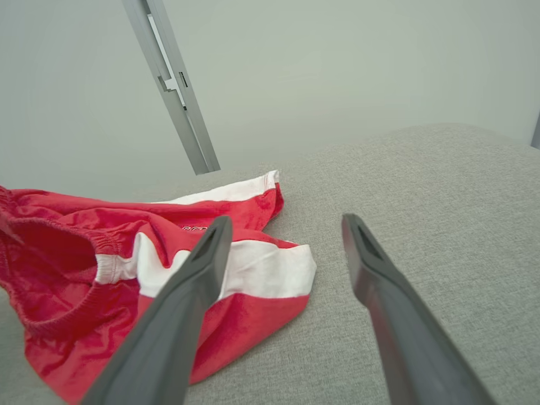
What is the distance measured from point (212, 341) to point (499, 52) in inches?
35.04

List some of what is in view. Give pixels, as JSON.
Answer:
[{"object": "garment", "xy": [85, 225]}]

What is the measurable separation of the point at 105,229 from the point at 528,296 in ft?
1.03

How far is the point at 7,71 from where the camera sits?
2.064ft

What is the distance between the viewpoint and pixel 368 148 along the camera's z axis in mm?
413

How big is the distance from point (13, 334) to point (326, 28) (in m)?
0.72

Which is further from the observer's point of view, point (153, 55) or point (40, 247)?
point (153, 55)

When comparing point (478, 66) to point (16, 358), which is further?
point (478, 66)

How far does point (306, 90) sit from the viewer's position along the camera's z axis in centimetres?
67.9

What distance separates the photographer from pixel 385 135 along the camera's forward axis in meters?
0.46

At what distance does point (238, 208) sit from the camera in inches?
11.46

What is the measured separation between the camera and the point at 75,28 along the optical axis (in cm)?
59.6

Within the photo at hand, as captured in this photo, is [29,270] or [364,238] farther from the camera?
[29,270]

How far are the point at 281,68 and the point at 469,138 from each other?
432mm

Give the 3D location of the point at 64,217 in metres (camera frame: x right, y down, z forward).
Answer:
(-0.178, 0.014, 0.242)

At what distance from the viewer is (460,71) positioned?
0.67 m

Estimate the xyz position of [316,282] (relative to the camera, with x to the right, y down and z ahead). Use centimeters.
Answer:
(3.8, 6.5, 22.4)

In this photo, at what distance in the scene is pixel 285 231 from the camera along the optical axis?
0.28 m
